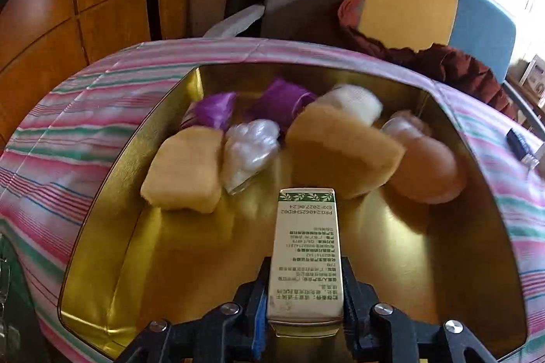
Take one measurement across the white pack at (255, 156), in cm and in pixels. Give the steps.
Physical span: about 3.5 cm
Edges: (223, 155), (274, 158)
Span in pixels = sqrt((274 - 223)^2 + (158 - 155)^2) = 51 px
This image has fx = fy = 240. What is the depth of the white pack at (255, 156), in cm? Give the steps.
Distance from the camera = focal length * physical span / span in pixels = 240 * 3.5 / 51 = 16.5 cm
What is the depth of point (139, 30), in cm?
59.5
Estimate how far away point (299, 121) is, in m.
0.142
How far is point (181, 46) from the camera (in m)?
0.371
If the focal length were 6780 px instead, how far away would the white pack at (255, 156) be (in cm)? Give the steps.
Distance from the camera = focal length * physical span / span in pixels = 6780 * 3.5 / 51 = 465.3 cm
